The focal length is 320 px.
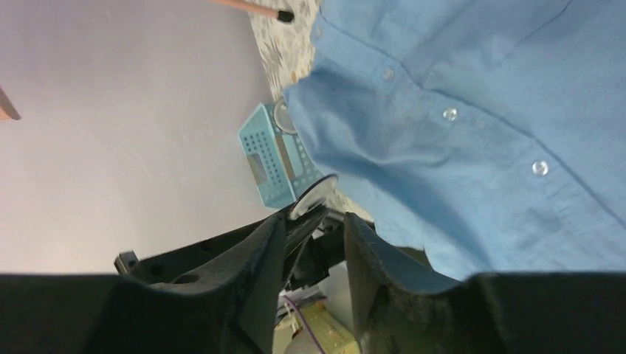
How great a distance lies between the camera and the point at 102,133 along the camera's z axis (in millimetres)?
692

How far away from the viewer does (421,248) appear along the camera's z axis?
423mm

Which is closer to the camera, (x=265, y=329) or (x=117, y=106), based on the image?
(x=265, y=329)

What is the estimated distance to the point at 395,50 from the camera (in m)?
0.302

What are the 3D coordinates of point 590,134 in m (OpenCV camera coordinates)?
(0.182, -0.031, 0.209)

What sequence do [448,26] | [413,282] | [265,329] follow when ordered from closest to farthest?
1. [413,282]
2. [265,329]
3. [448,26]

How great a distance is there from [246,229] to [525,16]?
9.10 inches

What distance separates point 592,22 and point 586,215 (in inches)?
5.17

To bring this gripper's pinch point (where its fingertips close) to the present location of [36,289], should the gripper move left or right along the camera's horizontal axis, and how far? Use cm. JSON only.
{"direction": "left", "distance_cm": 2.8}

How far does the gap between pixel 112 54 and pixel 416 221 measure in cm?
72.7

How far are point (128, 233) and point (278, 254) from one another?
0.737 meters

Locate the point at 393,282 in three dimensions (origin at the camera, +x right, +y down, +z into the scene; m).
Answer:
(0.017, 0.022, 0.070)

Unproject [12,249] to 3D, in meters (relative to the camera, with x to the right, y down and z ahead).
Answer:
(-0.616, 0.140, 0.641)

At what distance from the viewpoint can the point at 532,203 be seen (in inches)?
10.32

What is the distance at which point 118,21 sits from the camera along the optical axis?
68.4 centimetres

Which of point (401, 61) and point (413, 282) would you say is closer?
point (413, 282)

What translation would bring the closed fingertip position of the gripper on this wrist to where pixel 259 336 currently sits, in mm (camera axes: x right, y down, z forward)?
(-15, 26, -59)

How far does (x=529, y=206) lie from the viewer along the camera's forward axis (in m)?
0.265

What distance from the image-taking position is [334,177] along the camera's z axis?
0.694 ft

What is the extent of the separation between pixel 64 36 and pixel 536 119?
0.832 m

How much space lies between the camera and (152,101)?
0.729 meters

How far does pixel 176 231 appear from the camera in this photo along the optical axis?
2.553 ft

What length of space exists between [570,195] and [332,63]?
235mm

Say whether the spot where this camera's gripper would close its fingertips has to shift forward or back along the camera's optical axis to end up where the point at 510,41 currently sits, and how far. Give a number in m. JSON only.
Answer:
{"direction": "forward", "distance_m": 0.058}

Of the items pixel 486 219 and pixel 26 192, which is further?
pixel 26 192

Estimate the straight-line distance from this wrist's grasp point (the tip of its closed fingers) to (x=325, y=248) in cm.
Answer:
44.4

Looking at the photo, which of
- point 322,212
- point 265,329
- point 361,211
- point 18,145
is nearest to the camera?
point 265,329
